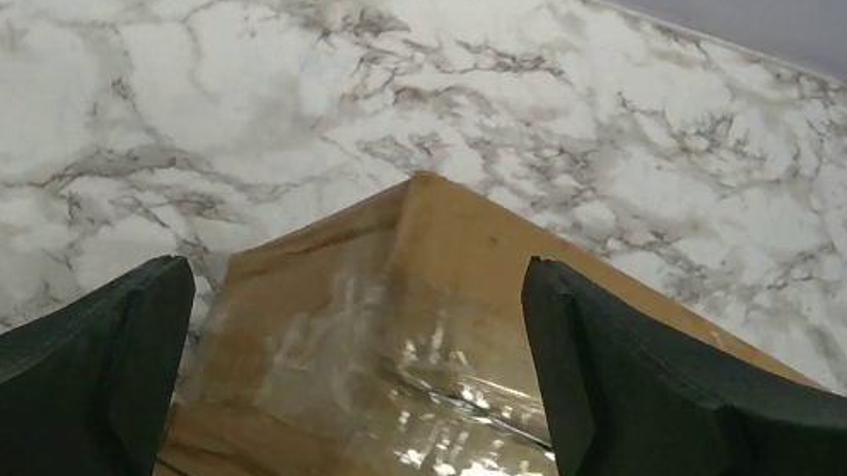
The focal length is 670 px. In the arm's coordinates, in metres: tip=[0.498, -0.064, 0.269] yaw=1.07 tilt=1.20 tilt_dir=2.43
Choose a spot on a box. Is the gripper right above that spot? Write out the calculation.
Box: pixel (359, 444)
Spot straight below the gripper: (156, 333)
Error right in the image ≈ 0.022 m
Error up in the image ≈ -0.040 m
Image right, in the arm's axes = (cos(yaw), sin(yaw)) = (cos(1.07), sin(1.07)) = (0.480, 0.877)
Image up, in the arm's axes = (-sin(yaw), cos(yaw)) = (-0.877, 0.480)
Move = error right · image right + error up · image up = 0.022 · (0.480, 0.877) + (-0.040) · (-0.877, 0.480) = (0.046, 0.000) m
New position = tip + move = (0.498, -0.064) + (0.046, 0.000) = (0.544, -0.064) m
Distance to move = √(0.046² + 0.000²) = 0.046 m
Lined up (within 0.02 m)? 0.046 ≥ 0.02, so no
